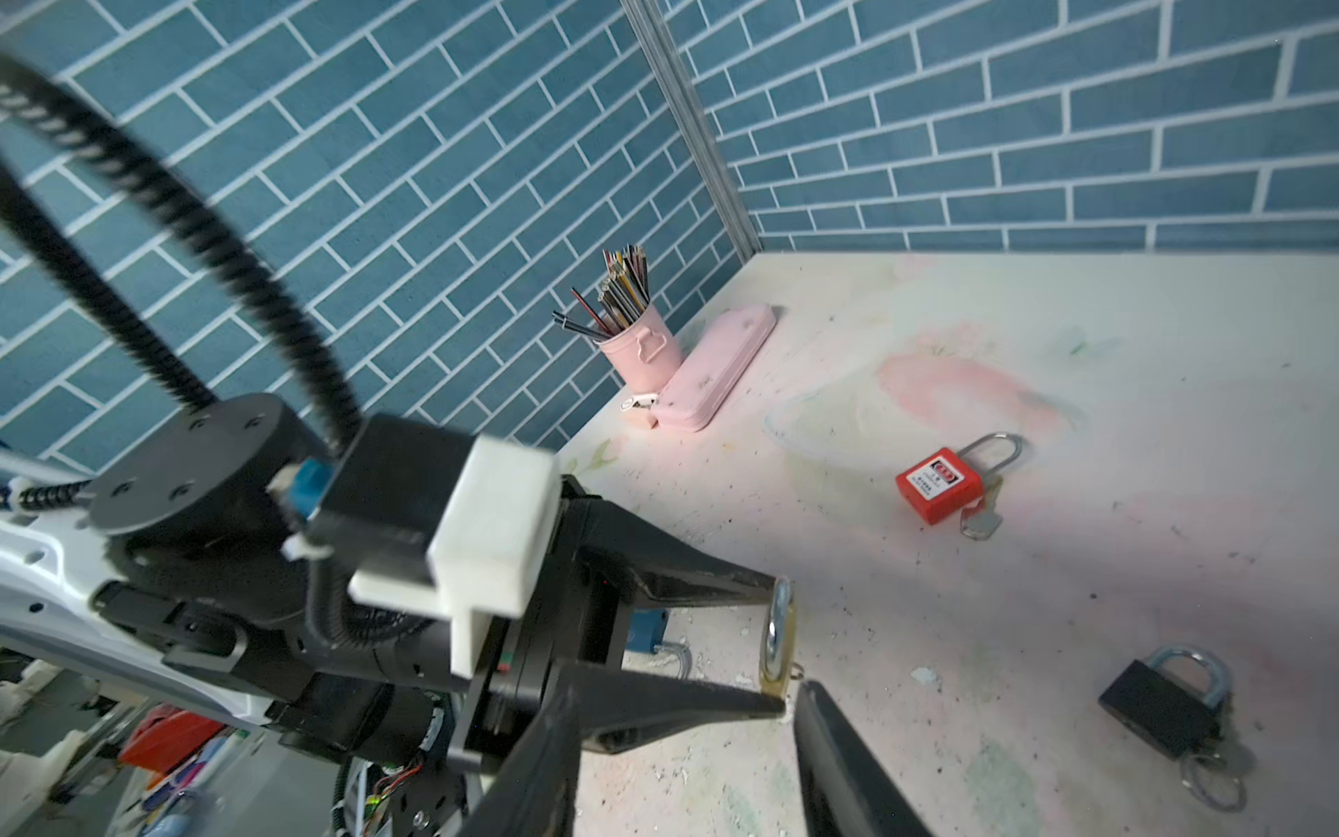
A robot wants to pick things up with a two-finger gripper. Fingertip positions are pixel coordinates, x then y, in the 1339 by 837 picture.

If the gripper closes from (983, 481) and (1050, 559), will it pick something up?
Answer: No

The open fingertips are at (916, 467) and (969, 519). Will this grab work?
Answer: Yes

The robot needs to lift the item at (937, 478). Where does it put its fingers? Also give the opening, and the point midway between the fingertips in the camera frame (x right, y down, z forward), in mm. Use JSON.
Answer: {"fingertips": [[909, 457], [988, 527]], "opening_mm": 84, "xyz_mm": [203, 36, 362]}

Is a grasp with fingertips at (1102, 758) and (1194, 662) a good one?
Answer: Yes

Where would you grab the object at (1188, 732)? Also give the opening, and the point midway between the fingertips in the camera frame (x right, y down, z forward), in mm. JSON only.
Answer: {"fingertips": [[1120, 752], [1190, 670]], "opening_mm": 54, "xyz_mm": [236, 126, 233]}

